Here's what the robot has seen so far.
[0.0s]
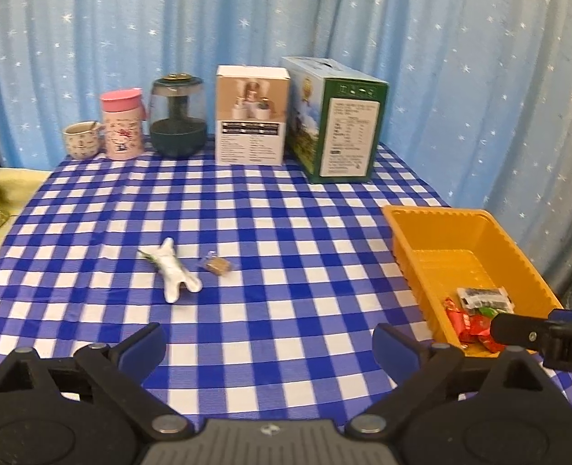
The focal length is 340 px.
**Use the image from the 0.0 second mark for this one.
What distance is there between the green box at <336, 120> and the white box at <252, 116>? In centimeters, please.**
16.0

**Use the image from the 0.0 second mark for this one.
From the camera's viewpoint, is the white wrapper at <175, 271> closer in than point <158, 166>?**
Yes.

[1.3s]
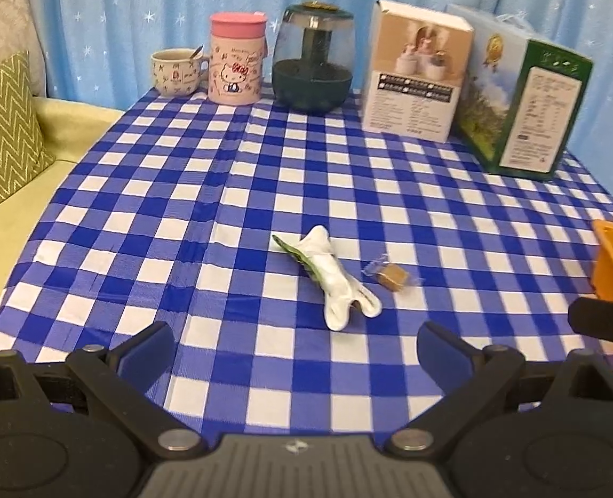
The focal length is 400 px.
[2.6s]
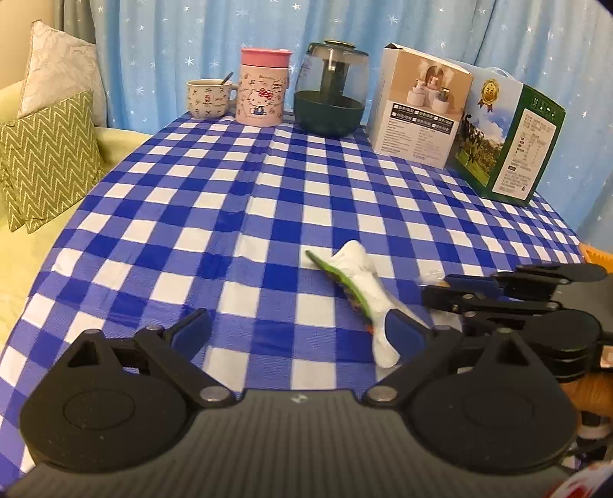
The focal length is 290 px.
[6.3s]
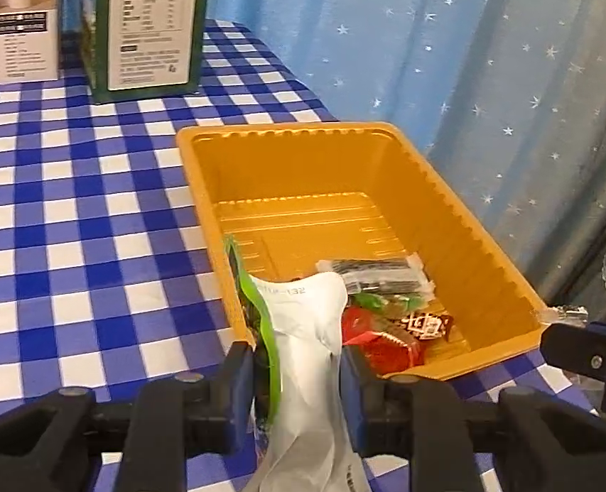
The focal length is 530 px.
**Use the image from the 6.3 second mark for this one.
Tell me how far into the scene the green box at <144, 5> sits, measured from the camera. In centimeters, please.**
49.6

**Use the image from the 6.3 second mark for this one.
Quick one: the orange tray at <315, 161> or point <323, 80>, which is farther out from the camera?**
point <323, 80>

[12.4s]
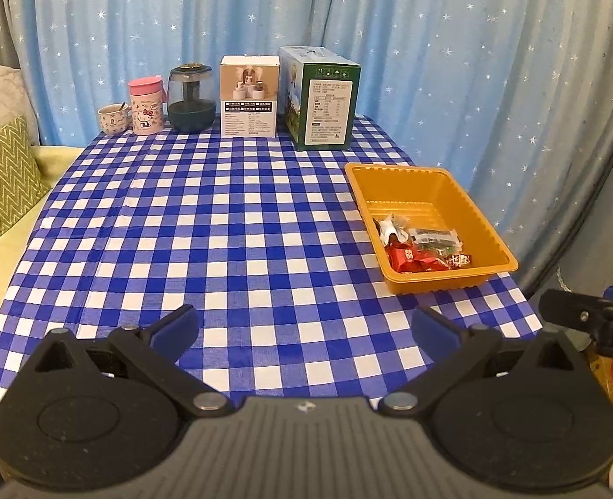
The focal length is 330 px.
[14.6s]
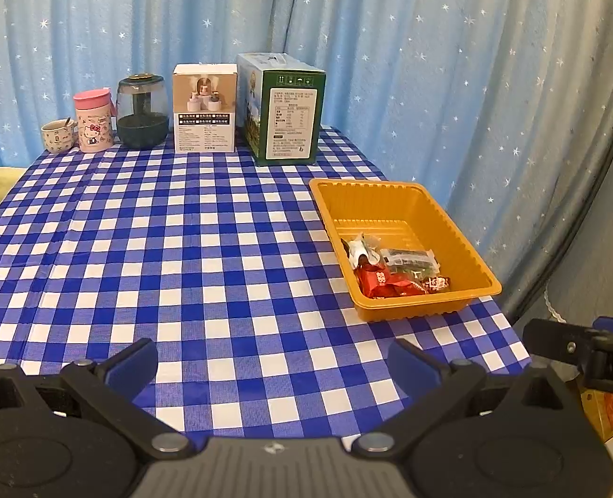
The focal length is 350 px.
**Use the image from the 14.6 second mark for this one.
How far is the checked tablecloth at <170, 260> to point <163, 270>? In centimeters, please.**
2.3

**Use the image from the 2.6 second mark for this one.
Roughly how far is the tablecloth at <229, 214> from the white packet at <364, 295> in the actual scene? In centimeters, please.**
14.8

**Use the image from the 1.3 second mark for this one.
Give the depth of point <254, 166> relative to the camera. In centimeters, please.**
45.2

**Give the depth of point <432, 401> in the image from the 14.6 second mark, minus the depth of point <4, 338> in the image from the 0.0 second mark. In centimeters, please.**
-20.9

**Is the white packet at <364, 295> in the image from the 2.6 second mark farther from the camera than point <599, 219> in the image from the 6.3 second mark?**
No.

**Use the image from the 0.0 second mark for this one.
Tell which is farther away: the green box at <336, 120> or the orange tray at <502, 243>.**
green box

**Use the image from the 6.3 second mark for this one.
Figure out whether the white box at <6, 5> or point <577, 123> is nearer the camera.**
white box at <6, 5>

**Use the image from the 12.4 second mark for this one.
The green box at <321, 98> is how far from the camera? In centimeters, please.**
62.8

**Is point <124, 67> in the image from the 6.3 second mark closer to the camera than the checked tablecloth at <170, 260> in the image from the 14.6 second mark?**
No.

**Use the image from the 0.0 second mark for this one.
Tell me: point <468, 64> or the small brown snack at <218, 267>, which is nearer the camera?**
small brown snack at <218, 267>

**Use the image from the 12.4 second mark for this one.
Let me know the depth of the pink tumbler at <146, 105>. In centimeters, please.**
67.6

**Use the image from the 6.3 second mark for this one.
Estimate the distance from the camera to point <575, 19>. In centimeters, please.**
88.0

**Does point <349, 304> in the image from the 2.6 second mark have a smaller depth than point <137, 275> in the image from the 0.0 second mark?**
Yes.

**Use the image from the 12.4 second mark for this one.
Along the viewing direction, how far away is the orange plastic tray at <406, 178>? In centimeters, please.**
56.9

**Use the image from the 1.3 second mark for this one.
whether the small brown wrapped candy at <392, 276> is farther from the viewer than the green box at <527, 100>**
No.

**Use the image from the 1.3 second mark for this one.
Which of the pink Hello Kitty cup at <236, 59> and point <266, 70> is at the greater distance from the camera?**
point <266, 70>

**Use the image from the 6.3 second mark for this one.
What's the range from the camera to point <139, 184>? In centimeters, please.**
46.2

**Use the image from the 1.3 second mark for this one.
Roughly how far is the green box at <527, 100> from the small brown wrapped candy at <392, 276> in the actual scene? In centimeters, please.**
31.9

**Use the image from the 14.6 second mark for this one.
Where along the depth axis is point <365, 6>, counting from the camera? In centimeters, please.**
78.6

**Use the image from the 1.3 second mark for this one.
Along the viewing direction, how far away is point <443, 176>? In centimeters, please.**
48.8

